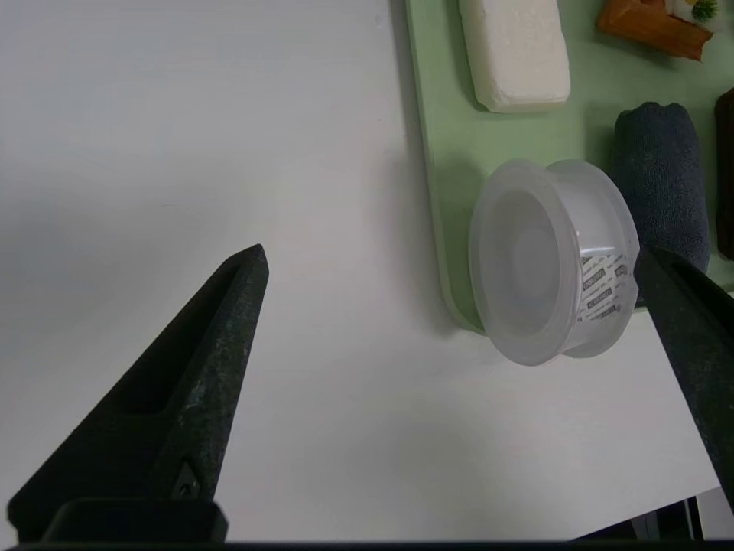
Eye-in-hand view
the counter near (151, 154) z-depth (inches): 10
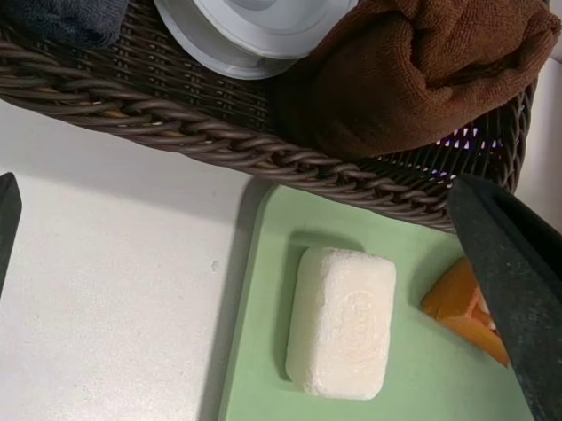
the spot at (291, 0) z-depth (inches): 12
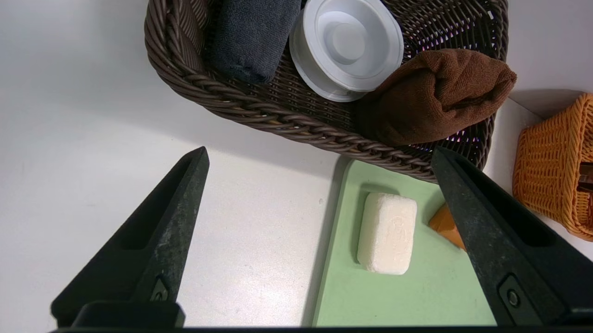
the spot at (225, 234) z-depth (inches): 11
